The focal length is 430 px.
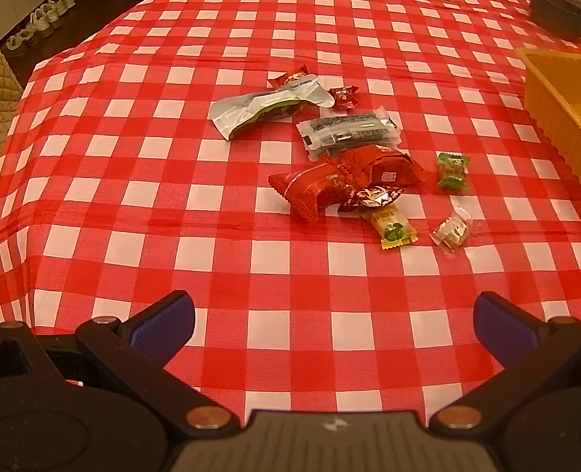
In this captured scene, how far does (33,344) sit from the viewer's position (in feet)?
0.26

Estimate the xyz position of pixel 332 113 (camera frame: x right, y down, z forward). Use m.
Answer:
(0.040, -0.120, 0.407)

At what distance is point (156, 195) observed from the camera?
33.5cm

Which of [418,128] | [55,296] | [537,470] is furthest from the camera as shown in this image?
[418,128]

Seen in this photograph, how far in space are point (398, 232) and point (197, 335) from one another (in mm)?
160

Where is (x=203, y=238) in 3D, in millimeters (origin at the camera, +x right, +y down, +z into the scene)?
(-64, 2, 313)

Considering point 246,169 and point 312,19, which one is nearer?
point 246,169

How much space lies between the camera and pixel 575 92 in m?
0.44

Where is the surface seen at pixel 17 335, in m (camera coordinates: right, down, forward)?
(-0.062, 0.024, 0.082)

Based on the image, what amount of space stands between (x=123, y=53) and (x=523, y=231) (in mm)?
470

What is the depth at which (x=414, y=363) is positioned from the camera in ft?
0.86

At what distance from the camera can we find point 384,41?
504mm

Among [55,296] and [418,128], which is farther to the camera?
[418,128]

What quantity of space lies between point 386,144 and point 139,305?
24.6 cm

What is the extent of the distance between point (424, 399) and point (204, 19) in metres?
0.52

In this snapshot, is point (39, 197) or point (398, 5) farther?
point (398, 5)

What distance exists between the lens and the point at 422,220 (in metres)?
0.33

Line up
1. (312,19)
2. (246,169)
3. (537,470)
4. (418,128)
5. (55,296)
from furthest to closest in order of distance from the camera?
1. (312,19)
2. (418,128)
3. (246,169)
4. (55,296)
5. (537,470)

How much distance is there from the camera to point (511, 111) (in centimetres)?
43.0

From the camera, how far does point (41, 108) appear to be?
1.356 ft

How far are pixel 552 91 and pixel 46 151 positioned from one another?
1.651 feet

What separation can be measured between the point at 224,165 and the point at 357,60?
224 mm

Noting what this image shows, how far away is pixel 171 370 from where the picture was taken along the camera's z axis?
10.10 inches
